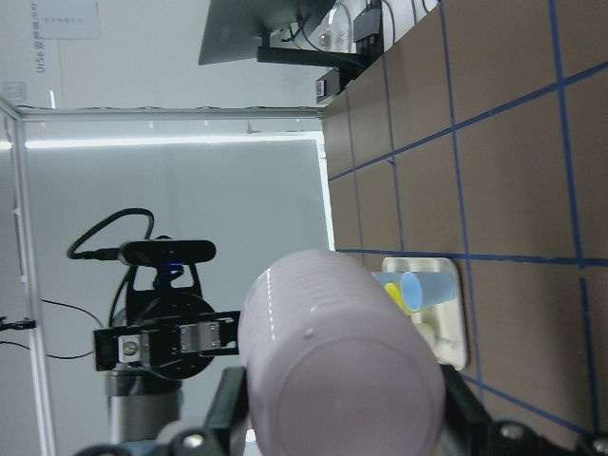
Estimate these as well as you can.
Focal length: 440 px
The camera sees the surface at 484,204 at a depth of 30 inches.
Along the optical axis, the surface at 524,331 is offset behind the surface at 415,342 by 22 inches.
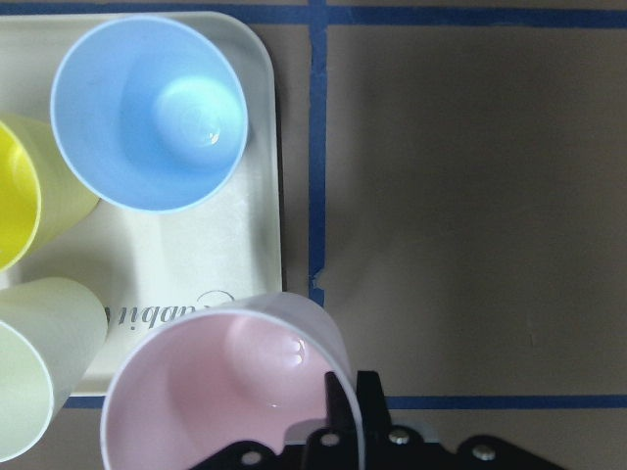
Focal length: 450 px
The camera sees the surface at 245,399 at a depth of 8 inches.
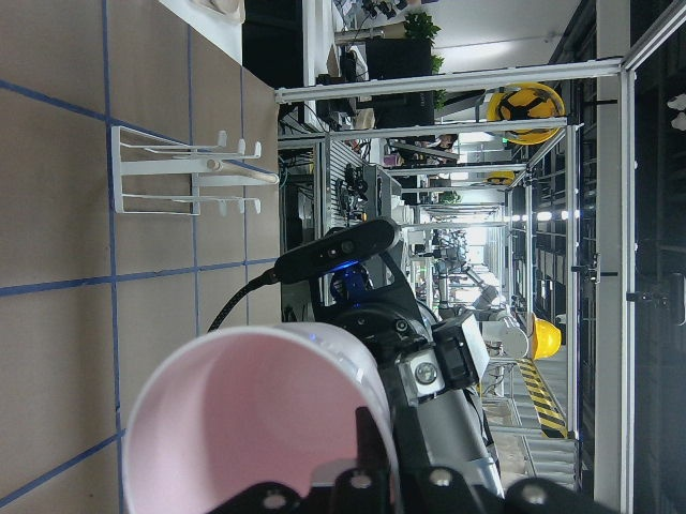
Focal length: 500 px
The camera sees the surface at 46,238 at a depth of 25 inches.
